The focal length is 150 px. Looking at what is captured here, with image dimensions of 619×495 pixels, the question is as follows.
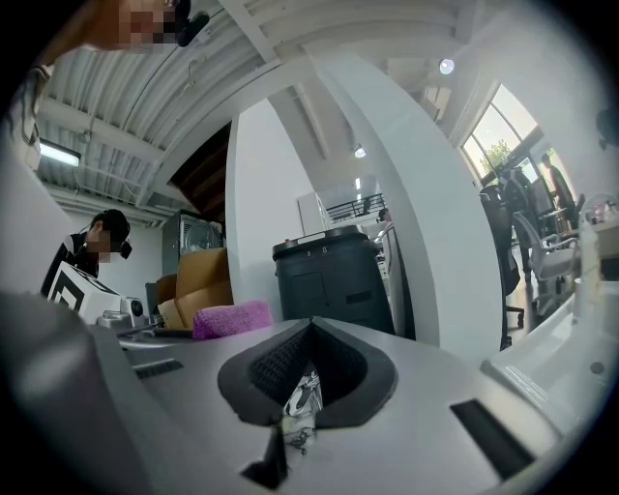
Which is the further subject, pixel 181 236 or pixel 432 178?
pixel 181 236

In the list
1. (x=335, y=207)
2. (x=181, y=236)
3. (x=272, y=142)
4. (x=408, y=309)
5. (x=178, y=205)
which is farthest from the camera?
(x=335, y=207)

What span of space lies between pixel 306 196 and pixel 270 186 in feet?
2.203

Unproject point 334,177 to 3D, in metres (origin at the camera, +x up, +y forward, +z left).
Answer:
(2.763, 5.423, -0.979)

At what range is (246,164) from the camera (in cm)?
97.0

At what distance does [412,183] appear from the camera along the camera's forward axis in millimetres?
300

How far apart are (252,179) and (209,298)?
2.892 feet

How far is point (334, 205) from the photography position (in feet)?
18.946

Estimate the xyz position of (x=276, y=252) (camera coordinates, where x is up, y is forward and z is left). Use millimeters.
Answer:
(-28, 705, 163)

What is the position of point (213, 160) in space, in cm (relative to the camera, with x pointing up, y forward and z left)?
(105.1, 144.1, 117.1)

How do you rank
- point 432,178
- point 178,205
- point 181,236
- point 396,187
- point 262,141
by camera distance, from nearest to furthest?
point 432,178
point 396,187
point 181,236
point 262,141
point 178,205

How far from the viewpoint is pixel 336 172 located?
5.327 metres

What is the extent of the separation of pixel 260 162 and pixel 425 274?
1412 millimetres

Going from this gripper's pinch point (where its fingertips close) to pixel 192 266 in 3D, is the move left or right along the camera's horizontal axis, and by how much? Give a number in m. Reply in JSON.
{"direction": "left", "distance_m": 0.555}

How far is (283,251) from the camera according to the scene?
70.1 cm

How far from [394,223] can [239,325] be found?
0.560m

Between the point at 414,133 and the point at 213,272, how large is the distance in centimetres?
107.6

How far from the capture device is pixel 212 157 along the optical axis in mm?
1384

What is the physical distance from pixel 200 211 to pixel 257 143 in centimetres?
148.3

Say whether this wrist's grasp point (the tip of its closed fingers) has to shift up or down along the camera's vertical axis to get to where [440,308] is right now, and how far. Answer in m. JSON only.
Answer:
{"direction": "down", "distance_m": 0.088}

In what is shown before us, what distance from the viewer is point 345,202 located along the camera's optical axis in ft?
18.428

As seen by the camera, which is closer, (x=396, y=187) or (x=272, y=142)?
(x=396, y=187)

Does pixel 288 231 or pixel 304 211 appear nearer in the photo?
pixel 288 231

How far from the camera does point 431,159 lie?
0.919 feet

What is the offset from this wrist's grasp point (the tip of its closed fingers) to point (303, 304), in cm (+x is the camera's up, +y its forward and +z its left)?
(-21.8, 56.2, 2.3)

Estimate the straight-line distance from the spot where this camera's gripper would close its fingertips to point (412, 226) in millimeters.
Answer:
370

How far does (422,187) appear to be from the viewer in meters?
0.290
